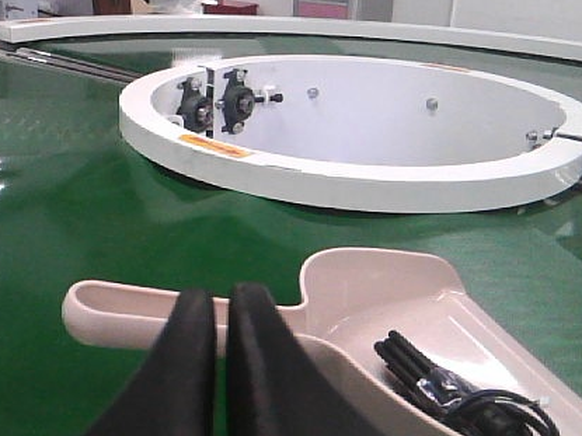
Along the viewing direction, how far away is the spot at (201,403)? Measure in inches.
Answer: I'd estimate 3.6 inches.
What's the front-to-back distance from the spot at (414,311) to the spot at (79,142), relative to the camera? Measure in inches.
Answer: Close to 11.2 inches.
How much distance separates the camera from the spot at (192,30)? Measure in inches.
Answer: It's 62.0 inches away.
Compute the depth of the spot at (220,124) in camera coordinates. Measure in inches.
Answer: 42.6 inches or so.
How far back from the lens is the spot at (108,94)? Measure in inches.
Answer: About 38.9 inches.
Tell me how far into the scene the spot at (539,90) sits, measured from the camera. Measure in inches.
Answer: It's roughly 39.8 inches from the lens.
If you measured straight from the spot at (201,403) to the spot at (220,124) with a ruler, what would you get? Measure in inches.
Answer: About 39.8 inches.
